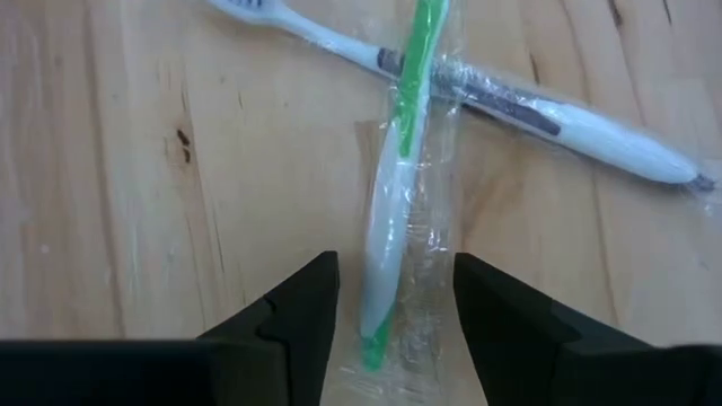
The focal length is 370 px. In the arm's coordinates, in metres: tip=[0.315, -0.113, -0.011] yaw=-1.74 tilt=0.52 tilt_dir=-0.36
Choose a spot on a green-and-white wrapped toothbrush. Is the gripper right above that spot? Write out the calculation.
Green-and-white wrapped toothbrush: at (395, 203)
Spot straight below the gripper: (395, 265)
Offset right in the picture ≈ 0.000 m
Offset up in the picture ≈ 0.018 m
Picture right, in the arm's axes = (cos(yaw), sin(yaw)) = (cos(-1.74), sin(-1.74)) = (-0.168, -0.986)
Picture up, in the arm's axes = (-sin(yaw), cos(yaw)) = (0.986, -0.168)
Move = offset right × picture right + offset up × picture up = 0.000 × (-0.168, -0.986) + 0.018 × (0.986, -0.168) = (0.018, -0.003) m
Target = tip + move = (0.315, -0.113) + (0.018, -0.003) = (0.333, -0.116) m
Length of the move = √(0.018² + (-0.003)²) = 0.018 m
Lined up (within 0.02 m)? 0.018 < 0.02, so yes
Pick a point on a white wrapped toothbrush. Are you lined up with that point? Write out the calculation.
White wrapped toothbrush: at (530, 113)
Spot straight below the gripper: (395, 265)
Offset right in the picture ≈ 0.045 m
Offset up in the picture ≈ 0.049 m
Picture right, in the arm's axes = (cos(yaw), sin(yaw)) = (cos(-1.74), sin(-1.74)) = (-0.168, -0.986)
Picture up, in the arm's axes = (-sin(yaw), cos(yaw)) = (0.986, -0.168)
Move = offset right × picture right + offset up × picture up = 0.045 × (-0.168, -0.986) + 0.049 × (0.986, -0.168) = (0.041, -0.053) m
Target = tip + move = (0.315, -0.113) + (0.041, -0.053) = (0.356, -0.166) m
Length of the move = √(0.041² + (-0.053)²) = 0.067 m
Lined up (within 0.02 m)? 0.067 ≥ 0.02, so no
